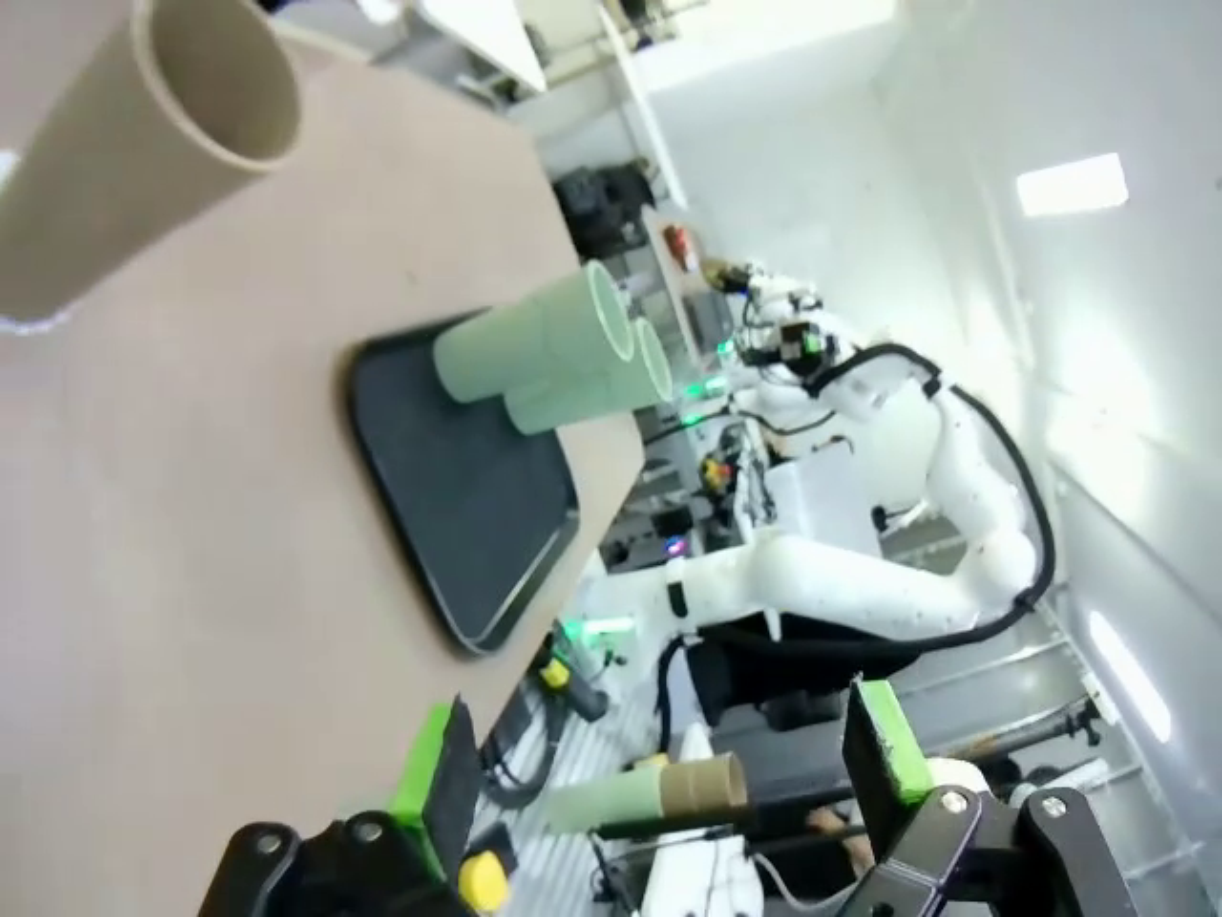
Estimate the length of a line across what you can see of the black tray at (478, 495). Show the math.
True size ≈ 26.1 cm
Opposite edges: (411, 330), (526, 605)
Apparent size = sqrt((526 - 411)^2 + (605 - 330)^2) = 298 px
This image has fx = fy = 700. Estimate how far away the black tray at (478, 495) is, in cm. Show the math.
Distance from the camera = focal length * true size / apparent size = 700 * 26.1 / 298 = 61.3 cm
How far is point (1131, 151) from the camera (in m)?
2.064
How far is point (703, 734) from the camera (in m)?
1.327
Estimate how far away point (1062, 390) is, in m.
3.431
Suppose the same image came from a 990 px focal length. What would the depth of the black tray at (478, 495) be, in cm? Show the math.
Distance from the camera = focal length * true size / apparent size = 990 * 26.1 / 298 = 86.7 cm
